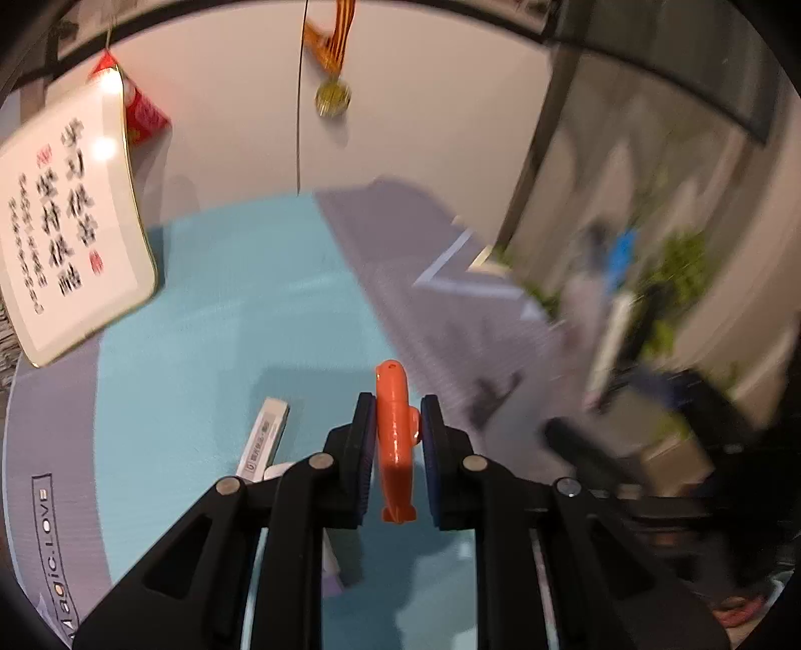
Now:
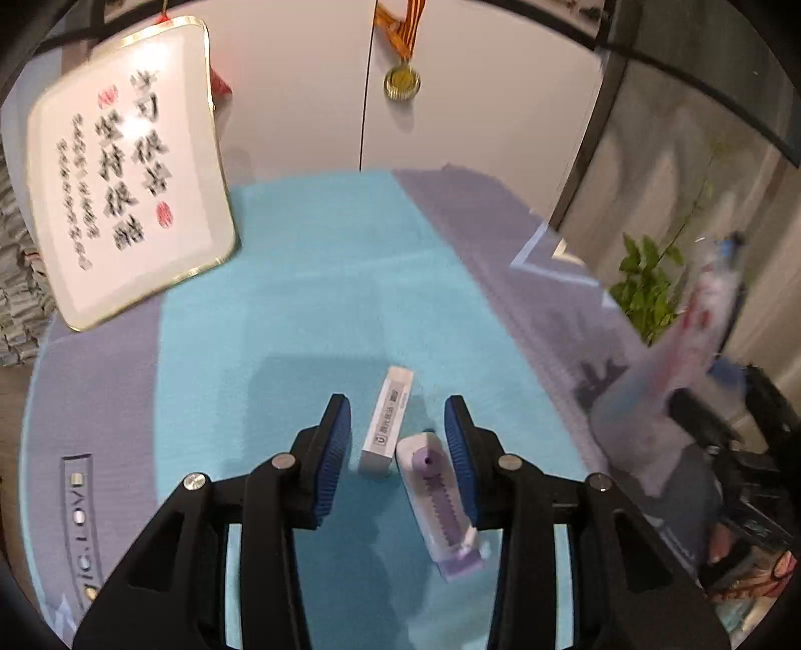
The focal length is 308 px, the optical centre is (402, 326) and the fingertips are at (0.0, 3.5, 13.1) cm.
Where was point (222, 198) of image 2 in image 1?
[141, 243]
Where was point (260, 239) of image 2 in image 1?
[184, 274]
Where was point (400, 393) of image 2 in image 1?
[271, 424]
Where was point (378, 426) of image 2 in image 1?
[249, 455]
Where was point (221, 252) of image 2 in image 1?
[145, 292]
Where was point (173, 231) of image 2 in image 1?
[104, 276]
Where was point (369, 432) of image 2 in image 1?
[242, 459]
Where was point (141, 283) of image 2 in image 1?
[83, 323]
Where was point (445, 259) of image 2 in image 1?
[346, 282]
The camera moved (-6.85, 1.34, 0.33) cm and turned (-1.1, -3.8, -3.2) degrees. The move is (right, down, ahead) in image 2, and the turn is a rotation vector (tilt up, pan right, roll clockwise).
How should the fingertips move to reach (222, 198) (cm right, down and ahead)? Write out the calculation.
Same point in image 1: (141, 243)
Lens distortion: too large to triangulate
Depth by eye ≈ 20.2 cm
Right of the camera ≈ -14.6 cm
Down from the camera ≈ -10.4 cm
Offset = (right, down, depth) - fingertips = (-14.6, -10.4, 20.2) - (0.0, 3.5, 13.1) = (-14.6, -13.9, 7.1) cm
Between the fingers? no
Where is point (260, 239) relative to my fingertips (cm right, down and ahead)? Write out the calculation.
Same point in image 1: (184, 274)
Lens distortion: too large to triangulate
Depth by eye ≈ 24.9 cm
Right of the camera ≈ -12.8 cm
Down from the camera ≈ -7.9 cm
Offset = (right, down, depth) - fingertips = (-12.8, -7.9, 24.9) - (0.0, 3.5, 13.1) = (-12.8, -11.4, 11.8) cm
Between the fingers? no
